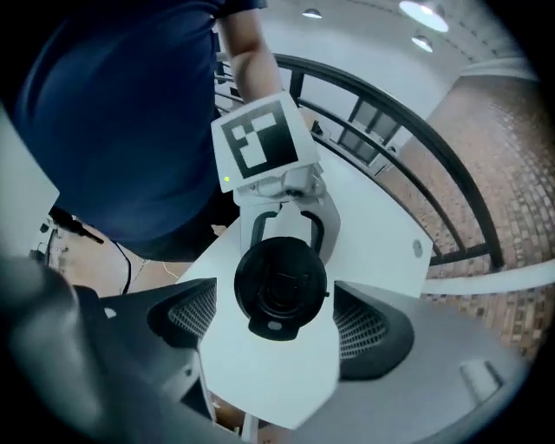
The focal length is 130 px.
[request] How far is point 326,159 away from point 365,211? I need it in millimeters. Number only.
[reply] 210
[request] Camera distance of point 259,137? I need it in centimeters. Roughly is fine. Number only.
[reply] 10
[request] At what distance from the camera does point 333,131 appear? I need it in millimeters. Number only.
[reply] 3040
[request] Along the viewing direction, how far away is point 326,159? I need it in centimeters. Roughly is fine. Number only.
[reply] 40
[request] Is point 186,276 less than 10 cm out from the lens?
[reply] nope
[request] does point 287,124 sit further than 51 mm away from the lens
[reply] yep
